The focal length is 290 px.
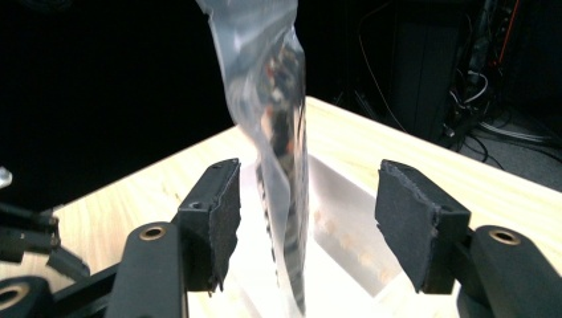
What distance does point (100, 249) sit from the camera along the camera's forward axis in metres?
0.36

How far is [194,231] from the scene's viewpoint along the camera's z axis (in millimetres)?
70

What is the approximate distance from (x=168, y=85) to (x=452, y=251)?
1.07 metres

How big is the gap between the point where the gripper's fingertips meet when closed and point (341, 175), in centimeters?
15.7

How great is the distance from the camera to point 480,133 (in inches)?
59.06

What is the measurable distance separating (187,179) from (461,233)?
429mm

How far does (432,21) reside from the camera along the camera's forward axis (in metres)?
1.08

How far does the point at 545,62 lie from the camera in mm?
1235

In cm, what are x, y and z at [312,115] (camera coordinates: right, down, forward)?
(6.1, -8.3, 55.7)

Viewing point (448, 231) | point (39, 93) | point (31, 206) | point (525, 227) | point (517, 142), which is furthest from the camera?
point (517, 142)

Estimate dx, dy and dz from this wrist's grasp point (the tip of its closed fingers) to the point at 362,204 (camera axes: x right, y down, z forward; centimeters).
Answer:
(6.3, 3.4, 14.0)

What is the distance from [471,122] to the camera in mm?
1400

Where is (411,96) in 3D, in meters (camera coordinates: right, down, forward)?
(0.592, -0.283, 1.297)

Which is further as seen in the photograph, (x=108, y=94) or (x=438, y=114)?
(x=438, y=114)

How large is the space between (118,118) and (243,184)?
83.8 cm

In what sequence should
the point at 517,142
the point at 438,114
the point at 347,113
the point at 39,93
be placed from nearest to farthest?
the point at 347,113 → the point at 39,93 → the point at 438,114 → the point at 517,142

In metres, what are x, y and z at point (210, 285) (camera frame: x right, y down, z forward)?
(-0.018, 0.033, 0.074)

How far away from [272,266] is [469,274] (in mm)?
256

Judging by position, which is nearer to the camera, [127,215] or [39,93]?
[127,215]

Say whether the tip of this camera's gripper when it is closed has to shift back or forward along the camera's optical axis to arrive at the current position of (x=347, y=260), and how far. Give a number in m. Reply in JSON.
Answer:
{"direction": "forward", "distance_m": 0.175}

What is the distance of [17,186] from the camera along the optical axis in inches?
34.91

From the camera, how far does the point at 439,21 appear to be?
1063 mm

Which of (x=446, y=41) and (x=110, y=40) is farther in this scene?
(x=446, y=41)

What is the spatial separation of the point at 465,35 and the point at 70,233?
60.89 inches

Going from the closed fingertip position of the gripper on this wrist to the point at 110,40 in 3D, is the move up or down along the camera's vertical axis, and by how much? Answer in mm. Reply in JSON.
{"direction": "up", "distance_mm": 365}

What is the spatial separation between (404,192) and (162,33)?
1.04 meters

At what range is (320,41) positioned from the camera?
4.384 feet
